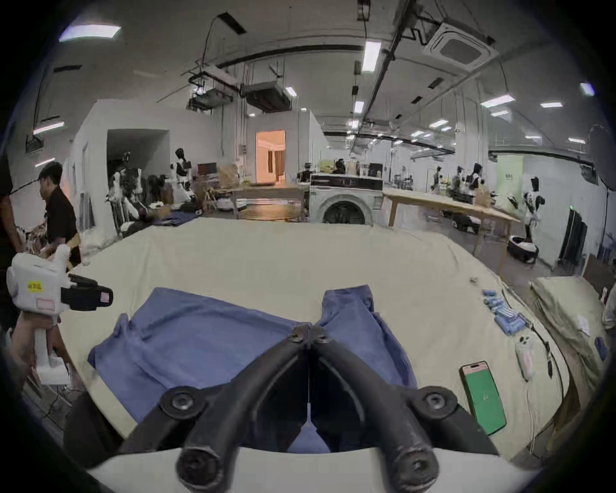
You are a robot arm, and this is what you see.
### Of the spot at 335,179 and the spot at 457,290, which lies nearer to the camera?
spot at 457,290

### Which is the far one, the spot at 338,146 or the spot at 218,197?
spot at 338,146

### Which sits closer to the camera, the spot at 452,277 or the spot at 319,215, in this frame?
spot at 452,277

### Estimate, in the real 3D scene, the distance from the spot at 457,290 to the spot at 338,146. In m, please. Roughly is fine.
8.0

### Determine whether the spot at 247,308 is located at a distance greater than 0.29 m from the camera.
Yes.

